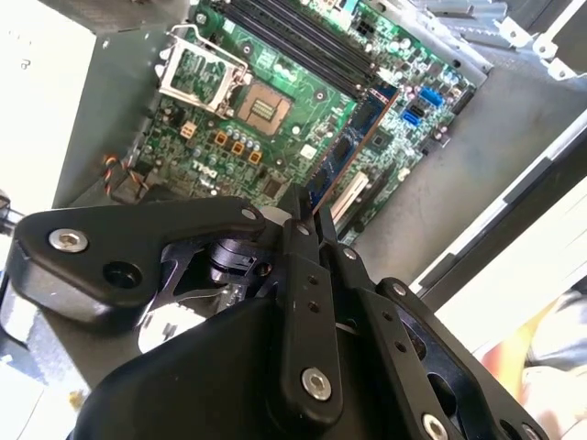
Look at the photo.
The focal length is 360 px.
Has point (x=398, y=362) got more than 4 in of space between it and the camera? No
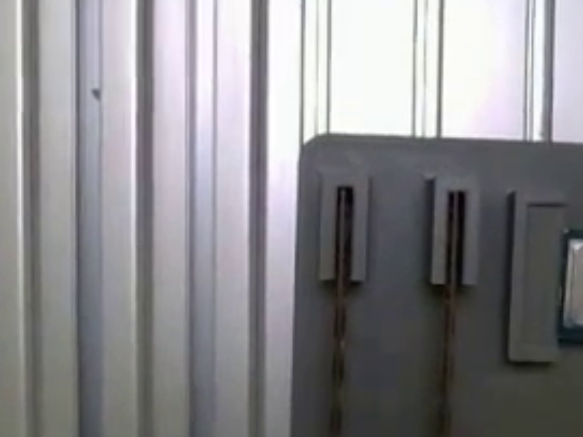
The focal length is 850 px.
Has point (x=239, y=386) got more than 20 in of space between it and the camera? No
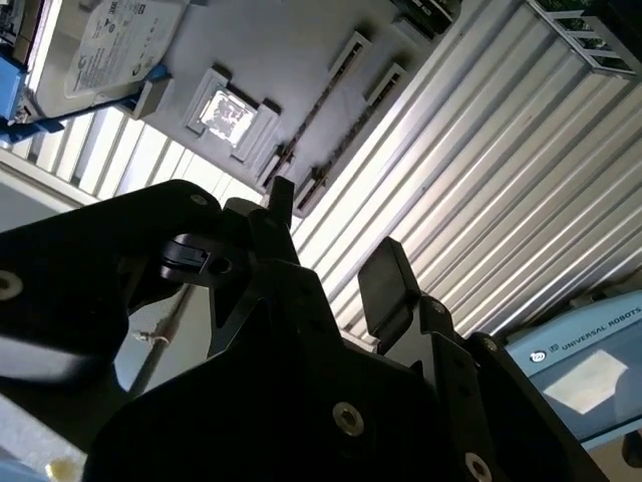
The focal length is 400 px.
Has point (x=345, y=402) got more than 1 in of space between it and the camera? Yes
